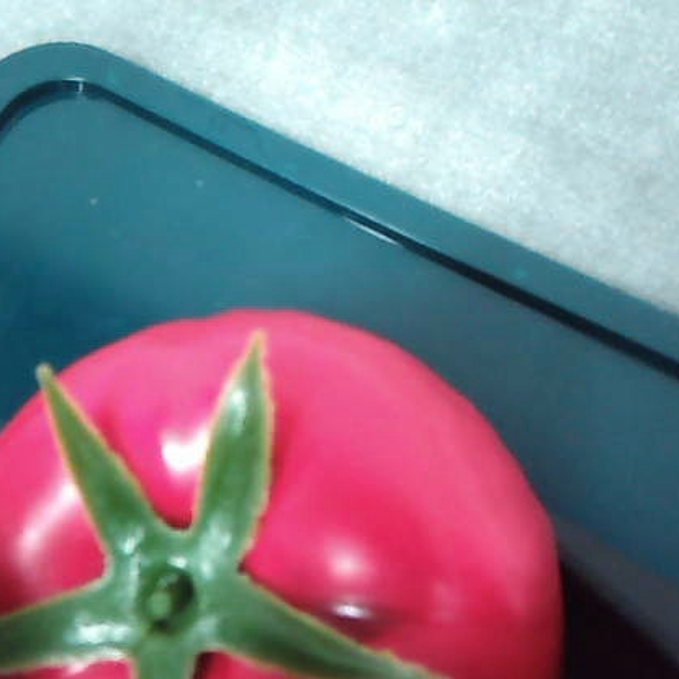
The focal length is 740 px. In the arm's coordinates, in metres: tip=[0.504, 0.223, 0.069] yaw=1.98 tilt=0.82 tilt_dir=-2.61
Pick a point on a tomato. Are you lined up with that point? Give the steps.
Tomato: at (406, 535)
Spot straight below the gripper: (264, 515)
Error right in the picture ≈ 0.019 m
Error up in the picture ≈ -0.011 m
Picture right, in the arm's axes = (cos(yaw), sin(yaw)) = (cos(1.98), sin(1.98)) = (-0.398, 0.917)
Picture up, in the arm's axes = (-sin(yaw), cos(yaw)) = (-0.917, -0.398)
Move = error right * picture right + error up * picture up = 0.019 * (-0.398, 0.917) + (-0.011) * (-0.917, -0.398) = (0.003, 0.022) m
Target = tip + move = (0.504, 0.223) + (0.003, 0.022) = (0.507, 0.245) m
Distance to move = sqrt(0.003^2 + 0.022^2) = 0.022 m
Lined up (within 0.02 m)? 0.022 >= 0.02, so no
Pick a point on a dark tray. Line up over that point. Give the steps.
Dark tray: at (84, 205)
Spot straight below the gripper: (264, 515)
Error right in the picture ≈ -0.046 m
Error up in the picture ≈ 0.078 m
Picture right, in the arm's axes = (cos(yaw), sin(yaw)) = (cos(1.98), sin(1.98)) = (-0.398, 0.917)
Picture up, in the arm's axes = (-sin(yaw), cos(yaw)) = (-0.917, -0.398)
Move = error right * picture right + error up * picture up = -0.046 * (-0.398, 0.917) + 0.078 * (-0.917, -0.398) = (-0.053, -0.073) m
Target = tip + move = (0.504, 0.223) + (-0.053, -0.073) = (0.451, 0.150) m
Distance to move = sqrt((-0.053)^2 + (-0.073)^2) = 0.090 m
Lined up before moving (within 0.02 m)? 0.090 >= 0.02, so no
